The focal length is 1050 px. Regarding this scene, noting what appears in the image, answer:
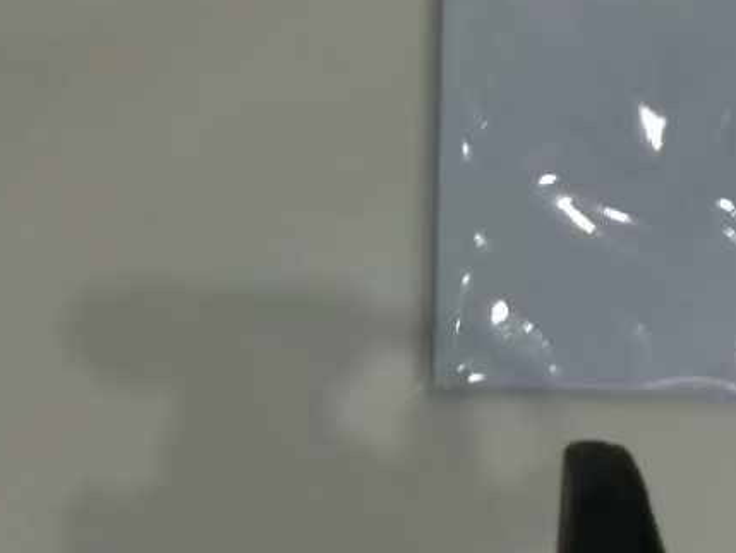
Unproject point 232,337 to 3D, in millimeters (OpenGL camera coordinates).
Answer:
(-45, -20, -353)

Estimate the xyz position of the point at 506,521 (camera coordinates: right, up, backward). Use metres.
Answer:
(0.047, -0.084, -0.356)

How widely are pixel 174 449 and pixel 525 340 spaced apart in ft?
0.403

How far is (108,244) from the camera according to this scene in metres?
0.352

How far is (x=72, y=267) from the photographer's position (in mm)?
351

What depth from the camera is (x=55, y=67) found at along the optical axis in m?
0.354

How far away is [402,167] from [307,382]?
0.263 feet

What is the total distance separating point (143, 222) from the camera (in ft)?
1.159

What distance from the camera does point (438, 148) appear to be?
1.188ft

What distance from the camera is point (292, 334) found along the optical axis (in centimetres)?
35.5

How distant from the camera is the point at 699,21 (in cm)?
36.9

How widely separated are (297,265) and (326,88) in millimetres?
61

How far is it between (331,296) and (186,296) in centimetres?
4.8

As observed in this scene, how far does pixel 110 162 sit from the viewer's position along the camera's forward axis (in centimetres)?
35.3

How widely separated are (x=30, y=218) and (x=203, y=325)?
65 millimetres

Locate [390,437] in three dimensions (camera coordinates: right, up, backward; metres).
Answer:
(0.008, -0.054, -0.355)

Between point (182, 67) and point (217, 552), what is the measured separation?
0.527 feet

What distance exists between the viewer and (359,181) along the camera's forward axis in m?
0.360
